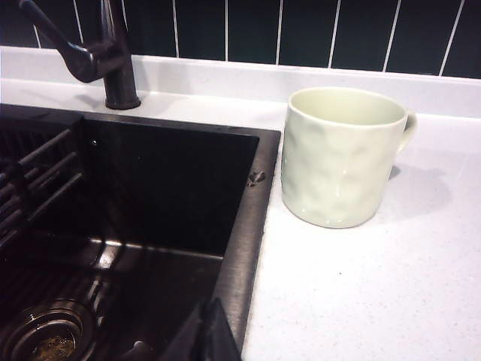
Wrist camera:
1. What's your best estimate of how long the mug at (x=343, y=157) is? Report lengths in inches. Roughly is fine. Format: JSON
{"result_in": 5}
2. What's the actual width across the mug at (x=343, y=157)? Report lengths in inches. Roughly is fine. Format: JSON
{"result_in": 3}
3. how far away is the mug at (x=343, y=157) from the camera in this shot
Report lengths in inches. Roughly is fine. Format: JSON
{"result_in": 10}
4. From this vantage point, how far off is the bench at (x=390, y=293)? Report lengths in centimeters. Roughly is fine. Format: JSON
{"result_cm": 23}
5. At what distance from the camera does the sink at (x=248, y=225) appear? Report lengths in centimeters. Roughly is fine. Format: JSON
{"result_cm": 28}
